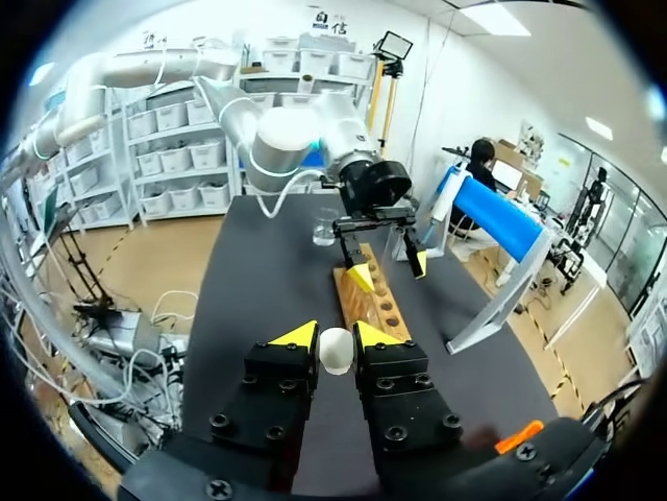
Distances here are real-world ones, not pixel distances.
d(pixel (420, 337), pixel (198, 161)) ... 2.04m
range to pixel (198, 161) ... 1.57m
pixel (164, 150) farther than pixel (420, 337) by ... 1.02m
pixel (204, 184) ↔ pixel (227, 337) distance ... 2.04m
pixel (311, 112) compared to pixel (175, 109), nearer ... pixel (311, 112)
